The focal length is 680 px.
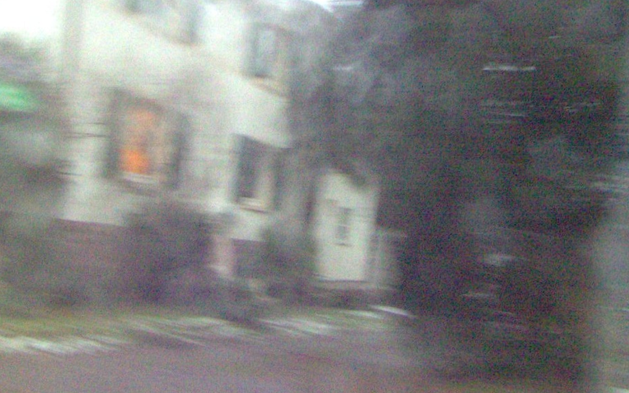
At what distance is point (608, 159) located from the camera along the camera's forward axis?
608 cm

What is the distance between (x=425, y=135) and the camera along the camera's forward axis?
253 inches

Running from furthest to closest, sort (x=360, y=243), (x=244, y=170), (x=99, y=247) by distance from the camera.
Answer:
(x=360, y=243) > (x=244, y=170) > (x=99, y=247)

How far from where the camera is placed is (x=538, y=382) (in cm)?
732

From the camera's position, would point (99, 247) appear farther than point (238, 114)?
No

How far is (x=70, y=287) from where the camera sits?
9.77m

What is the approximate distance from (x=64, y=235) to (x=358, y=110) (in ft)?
19.9

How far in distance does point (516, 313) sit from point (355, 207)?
1500cm

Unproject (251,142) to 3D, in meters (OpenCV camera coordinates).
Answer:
(-1.54, -1.24, 16.36)

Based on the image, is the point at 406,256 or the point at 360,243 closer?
the point at 406,256

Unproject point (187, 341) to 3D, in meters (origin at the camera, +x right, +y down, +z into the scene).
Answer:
(-1.67, 1.83, 8.66)

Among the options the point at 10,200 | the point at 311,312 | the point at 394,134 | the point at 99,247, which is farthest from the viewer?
the point at 311,312

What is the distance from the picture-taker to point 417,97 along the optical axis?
21.8ft

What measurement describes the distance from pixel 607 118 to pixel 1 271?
708 cm

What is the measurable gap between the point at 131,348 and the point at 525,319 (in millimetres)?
4385

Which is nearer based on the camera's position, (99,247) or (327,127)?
(327,127)

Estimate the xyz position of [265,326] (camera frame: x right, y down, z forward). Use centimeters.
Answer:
(-82, 207, 1115)

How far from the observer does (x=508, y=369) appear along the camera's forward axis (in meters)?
7.55

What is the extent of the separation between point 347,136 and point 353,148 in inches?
7.6

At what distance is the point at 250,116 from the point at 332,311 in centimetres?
483

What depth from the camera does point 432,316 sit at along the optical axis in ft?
26.1

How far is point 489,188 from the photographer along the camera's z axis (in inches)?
235

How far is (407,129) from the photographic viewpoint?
5846mm
